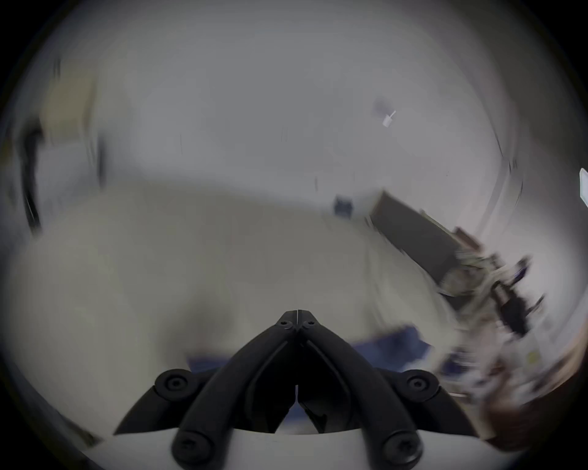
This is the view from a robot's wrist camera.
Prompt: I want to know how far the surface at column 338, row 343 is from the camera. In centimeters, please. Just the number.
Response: 7.0

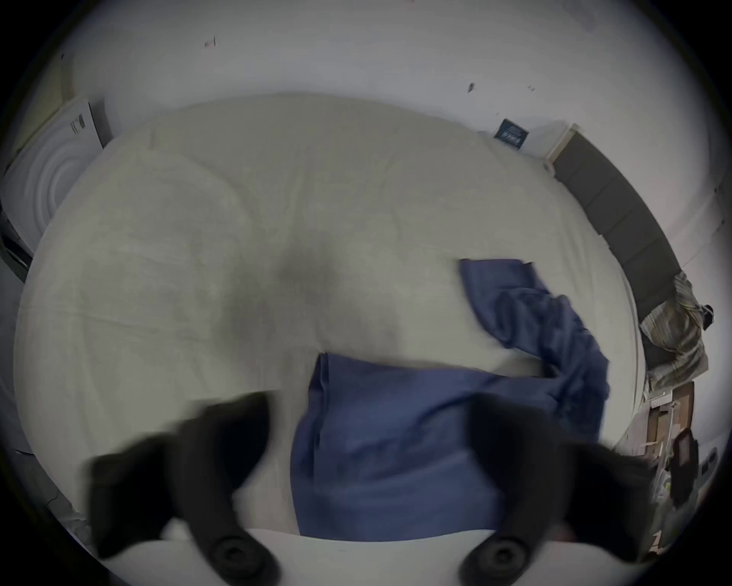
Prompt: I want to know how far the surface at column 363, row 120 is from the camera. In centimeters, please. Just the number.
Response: 42.0

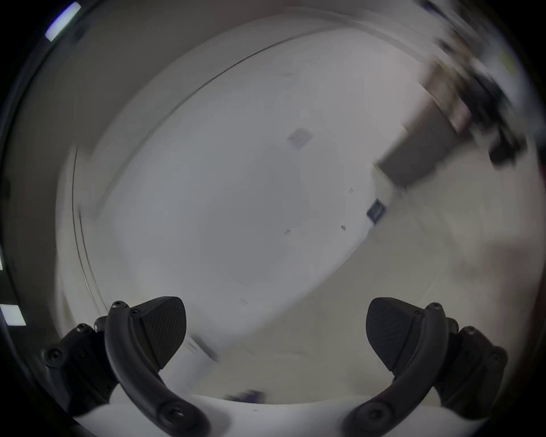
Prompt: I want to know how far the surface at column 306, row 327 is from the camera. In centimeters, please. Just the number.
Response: 64.8

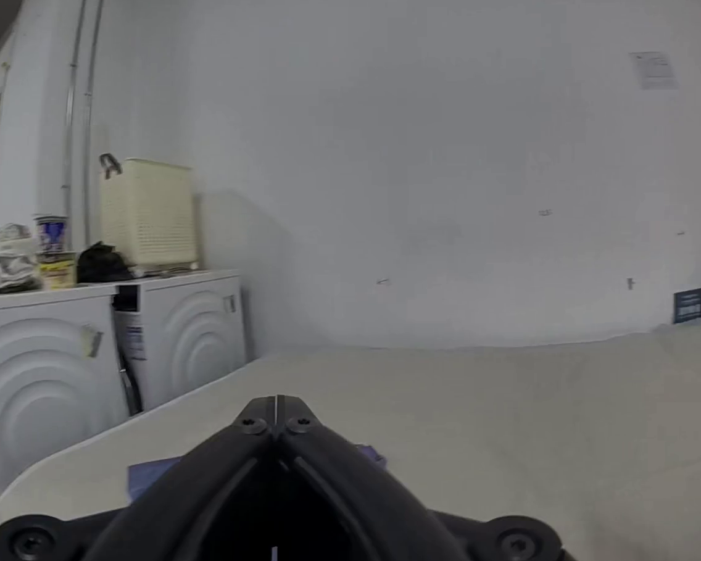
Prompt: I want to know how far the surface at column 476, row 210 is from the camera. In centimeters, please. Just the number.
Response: 126.6

